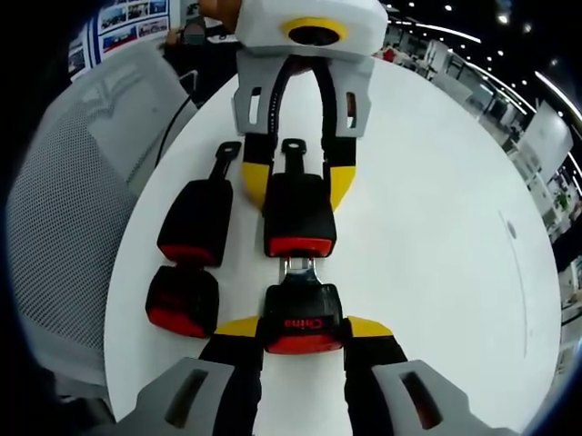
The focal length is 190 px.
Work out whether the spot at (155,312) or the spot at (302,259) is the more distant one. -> the spot at (302,259)
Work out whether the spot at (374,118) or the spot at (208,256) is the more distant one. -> the spot at (374,118)
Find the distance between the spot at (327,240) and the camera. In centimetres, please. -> 13.8 centimeters
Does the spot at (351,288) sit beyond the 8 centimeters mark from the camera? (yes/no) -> yes
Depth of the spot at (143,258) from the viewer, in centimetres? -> 14.2 centimeters
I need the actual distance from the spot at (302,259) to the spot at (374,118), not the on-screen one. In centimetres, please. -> 31.4 centimeters
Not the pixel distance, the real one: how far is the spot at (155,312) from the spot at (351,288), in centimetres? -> 15.1 centimeters
